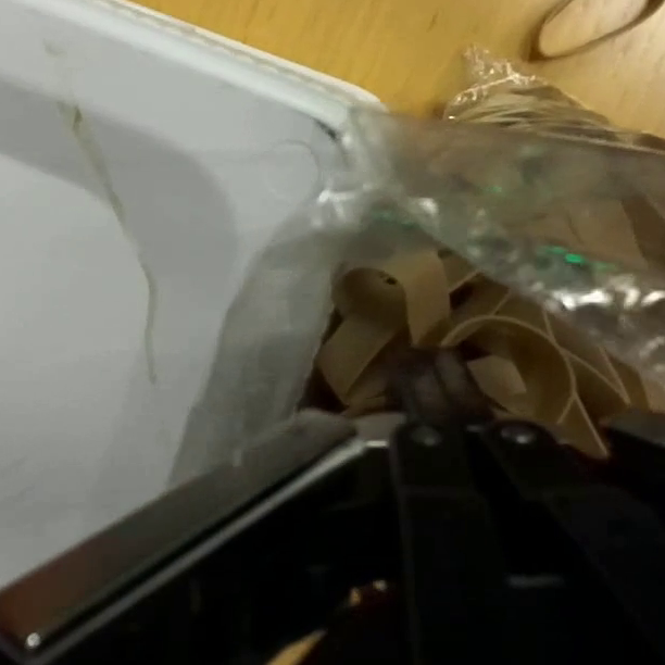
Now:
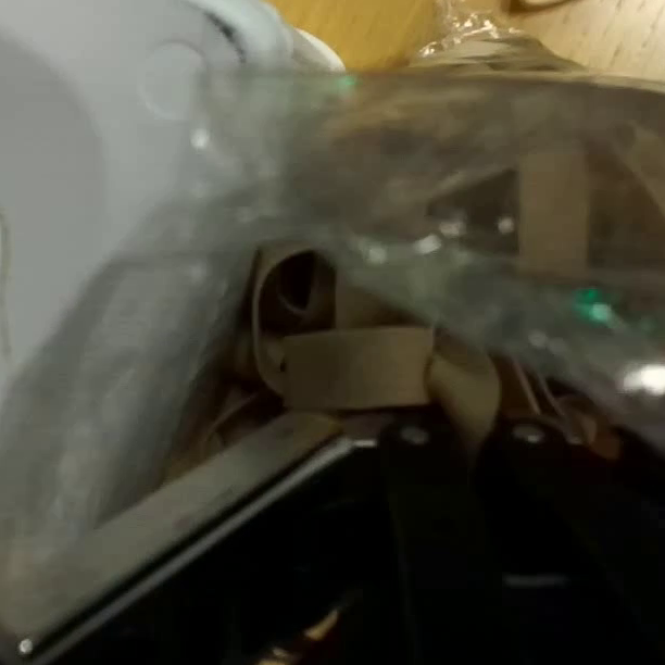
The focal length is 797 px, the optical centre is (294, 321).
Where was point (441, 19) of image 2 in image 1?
[470, 69]
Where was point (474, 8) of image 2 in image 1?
[497, 58]
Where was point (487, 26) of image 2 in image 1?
[511, 75]
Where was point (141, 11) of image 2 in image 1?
[263, 117]
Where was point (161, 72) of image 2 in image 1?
[278, 163]
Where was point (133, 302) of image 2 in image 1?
[256, 338]
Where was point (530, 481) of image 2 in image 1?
on the gripper
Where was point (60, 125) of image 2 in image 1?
[198, 204]
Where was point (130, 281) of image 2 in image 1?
[254, 322]
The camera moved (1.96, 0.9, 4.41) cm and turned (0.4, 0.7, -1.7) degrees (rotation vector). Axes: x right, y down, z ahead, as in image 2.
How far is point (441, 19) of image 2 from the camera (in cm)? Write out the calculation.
In image 1: (470, 69)
Lens distortion: small
Without the rotation = (470, 69) rotated by (-0.4, -0.7, 1.7) degrees = (467, 81)
Parallax in y = 81 - 19 = 62 px
Pixels from centre = 81 - 321 = -240 px
Depth = (focal length * move down - pixels from centre * move ahead) / parallax = (797 * 0.9 - (-240) * 4.41) / 62 = (717.3 - (-1058.4)) / 62 = 1775.7 / 62 = 28.6 cm
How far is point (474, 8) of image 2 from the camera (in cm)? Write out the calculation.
In image 1: (497, 58)
Lens distortion: small
Without the rotation = (497, 58) rotated by (-0.4, -0.7, 1.7) degrees = (494, 71)
Parallax in y = 71 - 8 = 63 px
Pixels from centre = 71 - 321 = -250 px
Depth = (focal length * move down - pixels from centre * move ahead) / parallax = (797 * 0.9 - (-250) * 4.41) / 63 = (717.3 - (-1102.5)) / 63 = 1819.8 / 63 = 28.9 cm
